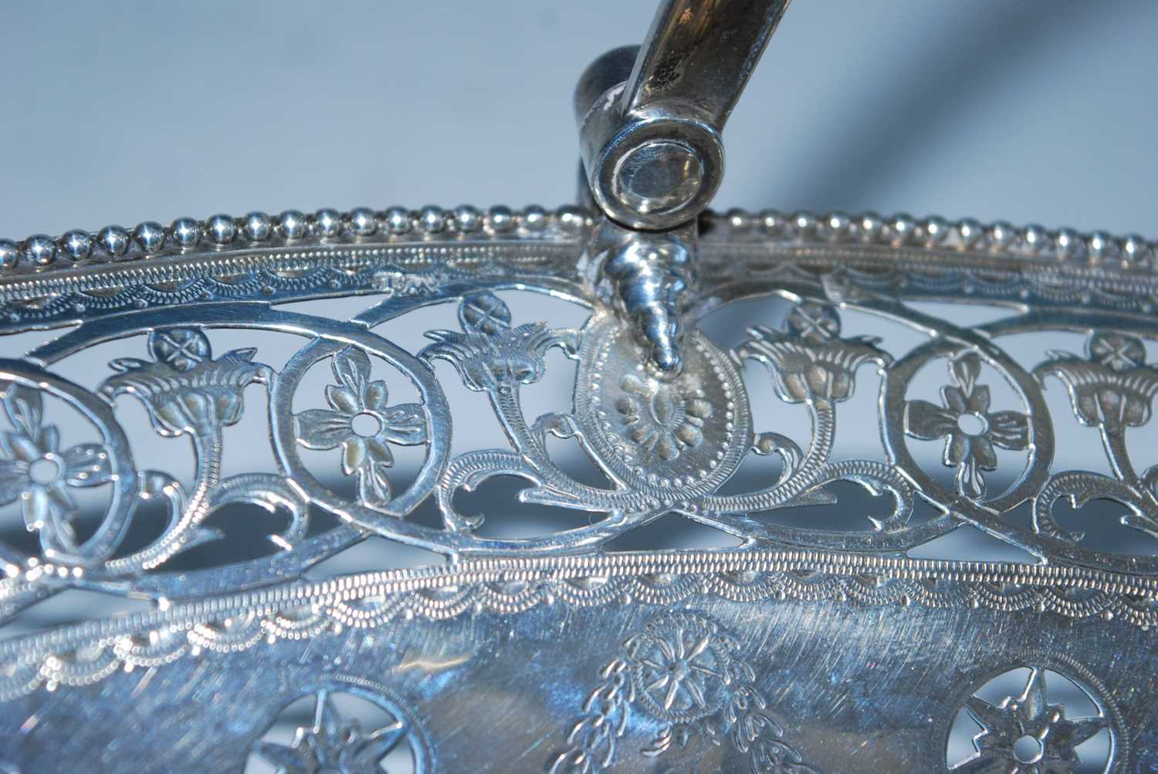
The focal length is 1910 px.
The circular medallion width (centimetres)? 1.8
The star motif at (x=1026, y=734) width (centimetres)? 1.5
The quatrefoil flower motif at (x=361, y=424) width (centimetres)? 1.3
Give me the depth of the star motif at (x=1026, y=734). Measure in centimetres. 21.2
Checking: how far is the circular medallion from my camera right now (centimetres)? 21.2
